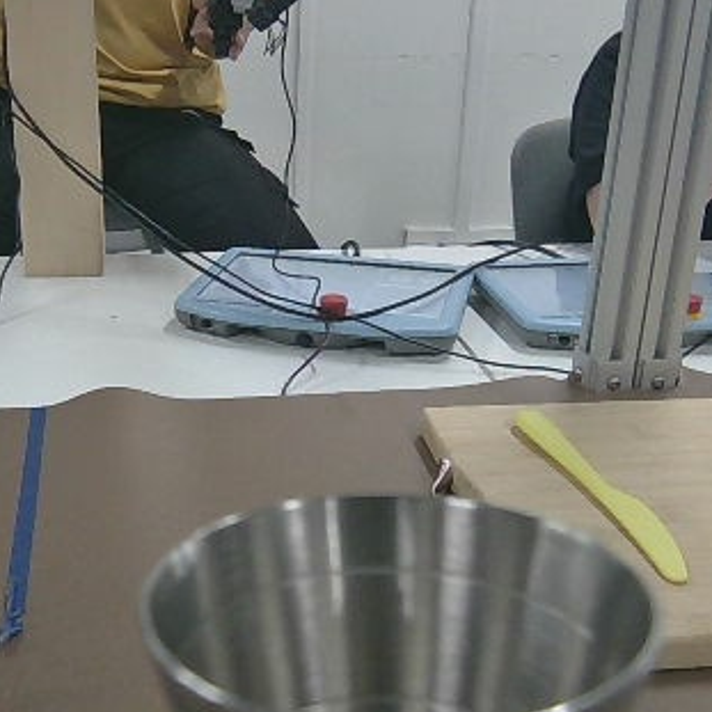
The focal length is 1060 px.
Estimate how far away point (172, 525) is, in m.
0.561
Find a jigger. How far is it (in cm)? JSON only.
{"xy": [404, 678], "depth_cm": 18.5}
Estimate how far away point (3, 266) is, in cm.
131.1
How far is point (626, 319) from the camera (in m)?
0.703
